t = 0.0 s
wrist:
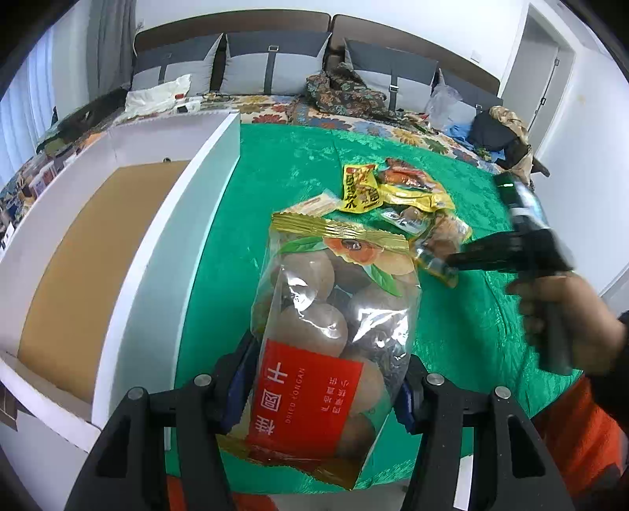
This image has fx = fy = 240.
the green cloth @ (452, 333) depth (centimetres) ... 27
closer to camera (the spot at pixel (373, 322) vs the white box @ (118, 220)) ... spot at pixel (373, 322)
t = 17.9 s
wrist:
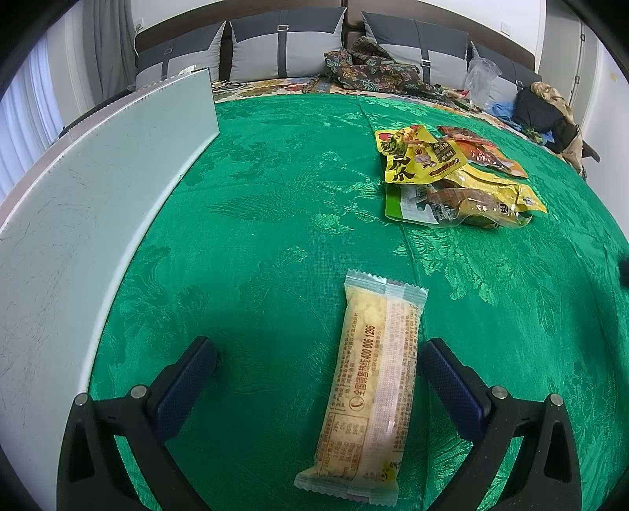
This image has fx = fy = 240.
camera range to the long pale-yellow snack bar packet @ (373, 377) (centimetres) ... 10
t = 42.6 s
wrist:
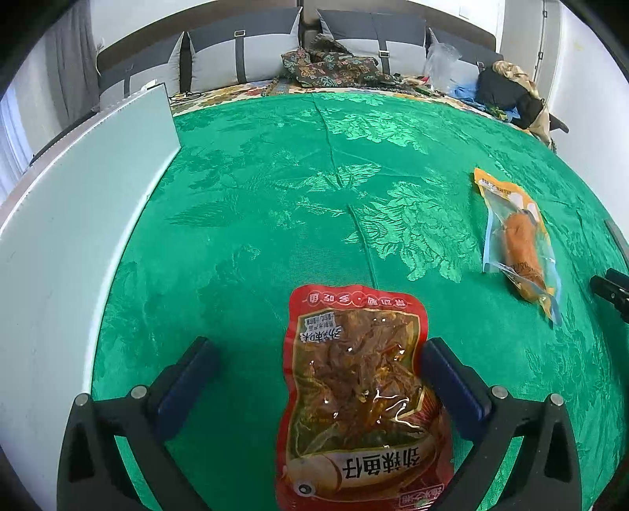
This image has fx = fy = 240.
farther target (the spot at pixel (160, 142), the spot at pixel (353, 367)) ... spot at pixel (160, 142)
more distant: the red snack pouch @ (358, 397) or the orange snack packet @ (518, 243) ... orange snack packet
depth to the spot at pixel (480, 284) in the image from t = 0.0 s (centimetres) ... 33
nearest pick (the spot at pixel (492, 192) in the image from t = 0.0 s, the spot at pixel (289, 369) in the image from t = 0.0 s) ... spot at pixel (289, 369) in the image from t = 0.0 s
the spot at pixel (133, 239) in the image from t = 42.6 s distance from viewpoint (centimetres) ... 17
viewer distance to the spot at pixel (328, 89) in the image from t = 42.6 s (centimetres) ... 69
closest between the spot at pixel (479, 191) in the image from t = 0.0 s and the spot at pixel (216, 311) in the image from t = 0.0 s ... spot at pixel (216, 311) in the image from t = 0.0 s
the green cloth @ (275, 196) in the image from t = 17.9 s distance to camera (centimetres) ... 19
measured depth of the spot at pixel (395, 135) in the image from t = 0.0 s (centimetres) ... 88
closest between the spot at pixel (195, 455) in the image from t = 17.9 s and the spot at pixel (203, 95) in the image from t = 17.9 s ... spot at pixel (195, 455) in the image from t = 17.9 s
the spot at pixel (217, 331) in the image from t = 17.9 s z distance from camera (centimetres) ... 12
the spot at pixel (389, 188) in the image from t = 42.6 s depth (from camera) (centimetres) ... 20
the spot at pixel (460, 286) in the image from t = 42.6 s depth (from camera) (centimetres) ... 14
